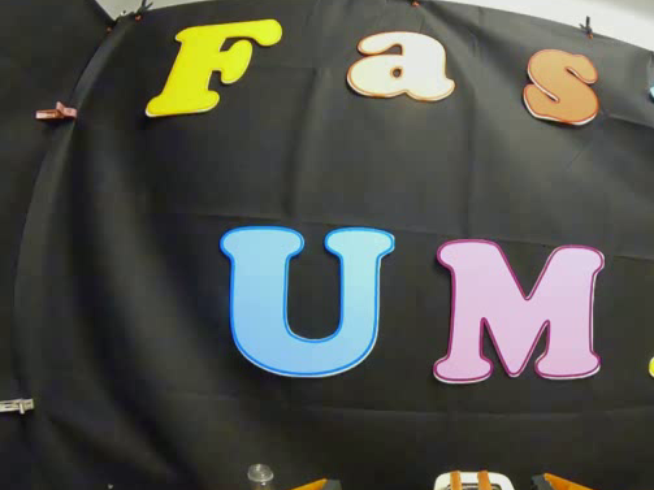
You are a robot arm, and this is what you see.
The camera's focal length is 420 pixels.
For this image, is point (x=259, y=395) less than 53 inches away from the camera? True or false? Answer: True.
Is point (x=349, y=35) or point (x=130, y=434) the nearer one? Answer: Point (x=130, y=434).
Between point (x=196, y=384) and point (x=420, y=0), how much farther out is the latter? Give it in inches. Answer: 6.6 inches.
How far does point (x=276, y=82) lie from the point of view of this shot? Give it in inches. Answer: 34.5 inches.
